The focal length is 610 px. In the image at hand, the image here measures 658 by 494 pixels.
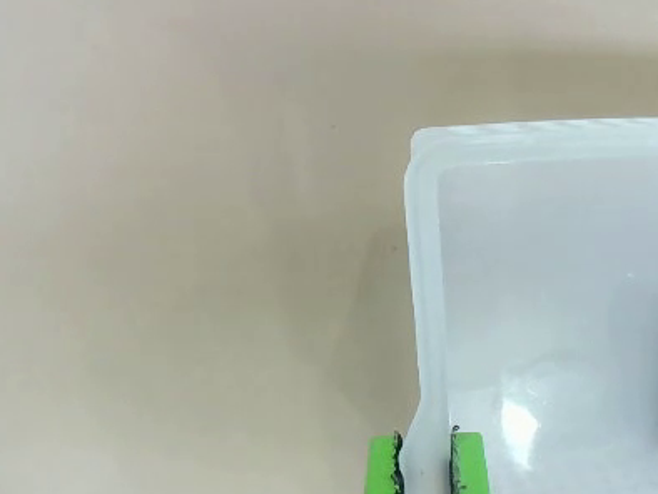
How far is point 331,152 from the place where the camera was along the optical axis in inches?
8.92

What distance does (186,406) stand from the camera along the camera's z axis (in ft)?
0.85

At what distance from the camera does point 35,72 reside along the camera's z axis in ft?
0.70

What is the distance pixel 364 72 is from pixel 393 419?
151mm

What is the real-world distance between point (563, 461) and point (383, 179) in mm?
134

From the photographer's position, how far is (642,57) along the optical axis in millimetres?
209

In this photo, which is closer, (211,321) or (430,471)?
(430,471)

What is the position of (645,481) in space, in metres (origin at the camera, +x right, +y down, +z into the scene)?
(0.139, 0.103, 0.229)

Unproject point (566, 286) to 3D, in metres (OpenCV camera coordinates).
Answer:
(0.081, 0.013, 0.196)

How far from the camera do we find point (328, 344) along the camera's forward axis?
25.4 cm

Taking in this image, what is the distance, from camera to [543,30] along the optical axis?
208 millimetres

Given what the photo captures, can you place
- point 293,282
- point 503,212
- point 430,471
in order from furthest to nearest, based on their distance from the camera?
1. point 293,282
2. point 503,212
3. point 430,471

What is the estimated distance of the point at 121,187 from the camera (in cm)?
22.5

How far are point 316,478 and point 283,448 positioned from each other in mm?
25

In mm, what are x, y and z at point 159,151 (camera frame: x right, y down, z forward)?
(-65, -37, 224)

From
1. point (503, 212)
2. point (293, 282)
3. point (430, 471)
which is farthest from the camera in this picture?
point (293, 282)

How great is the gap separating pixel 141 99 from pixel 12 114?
0.06m

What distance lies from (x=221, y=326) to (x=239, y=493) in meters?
0.10

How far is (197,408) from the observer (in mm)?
260

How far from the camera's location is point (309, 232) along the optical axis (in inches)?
9.33

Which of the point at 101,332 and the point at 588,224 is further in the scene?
the point at 101,332

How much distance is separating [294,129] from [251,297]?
7.0cm
